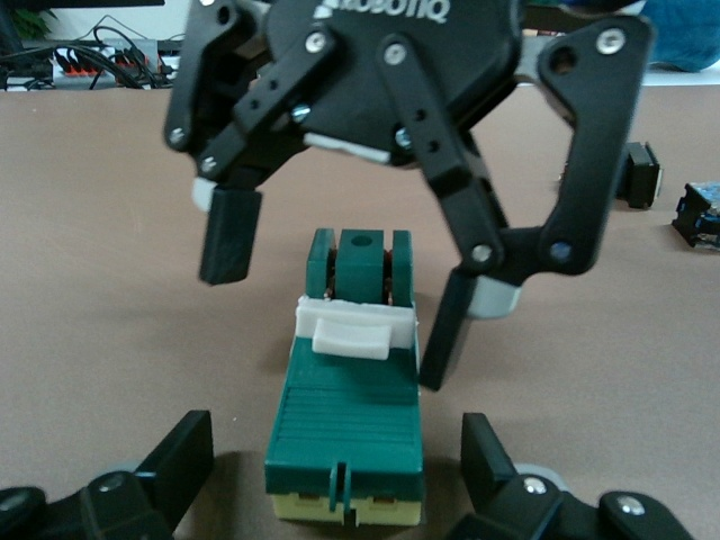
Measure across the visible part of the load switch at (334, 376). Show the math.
Actual size ≈ 4.2 cm
Endpoints: (286, 375), (417, 378)
Apparent size = sqrt((417 - 286)^2 + (378 - 375)^2) = 131 px
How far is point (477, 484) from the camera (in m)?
0.129
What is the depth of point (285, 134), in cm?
14.6
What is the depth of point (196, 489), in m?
0.139
